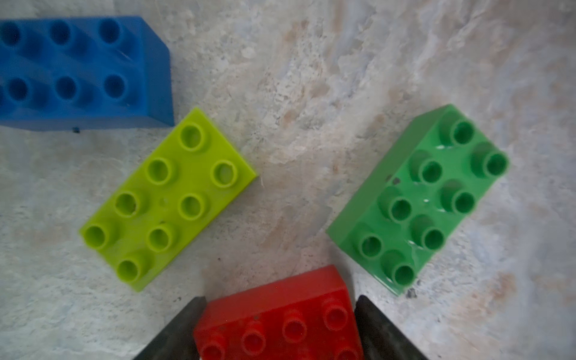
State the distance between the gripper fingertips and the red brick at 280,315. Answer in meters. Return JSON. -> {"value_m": 0.023}
